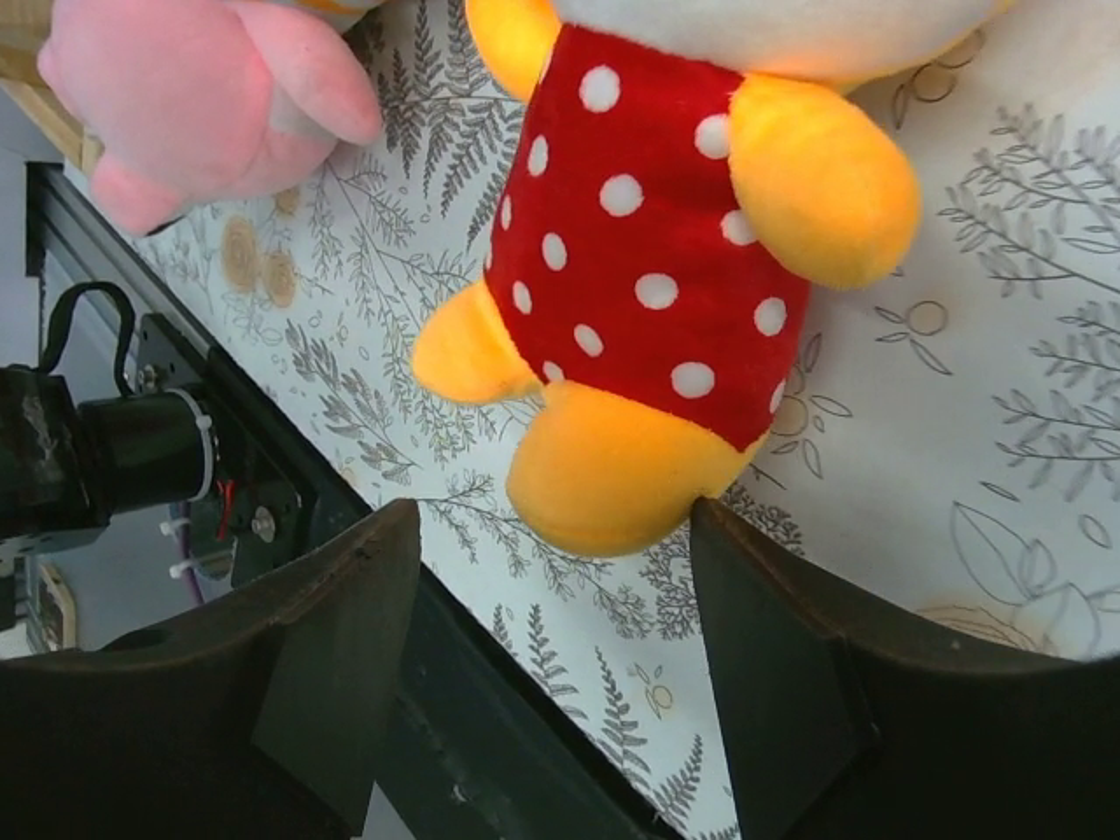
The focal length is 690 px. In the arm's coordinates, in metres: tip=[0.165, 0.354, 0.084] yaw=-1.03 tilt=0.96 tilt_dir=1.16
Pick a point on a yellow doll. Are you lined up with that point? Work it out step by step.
Yellow doll: pixel (697, 175)
Spot straight below the gripper: (554, 516)
Gap right in the picture: about 0.030 m
Gap up in the picture: about 0.067 m
Picture right, in the arm's axes = (cos(yaw), sin(yaw)) = (cos(-1.03), sin(-1.03)) = (0.515, -0.857)
Picture up, in the arm's axes = (-sin(yaw), cos(yaw)) = (0.857, 0.515)
Move = gap right * picture right + gap up * picture up = 0.030 * (0.515, -0.857) + 0.067 * (0.857, 0.515) = (0.073, 0.009) m
Goal = tip + move = (0.165, 0.354) + (0.073, 0.009) = (0.238, 0.363) m
Distance to move = sqrt(0.073^2 + 0.009^2) = 0.074 m
Lined up (within 0.02 m)? 0.074 >= 0.02, so no
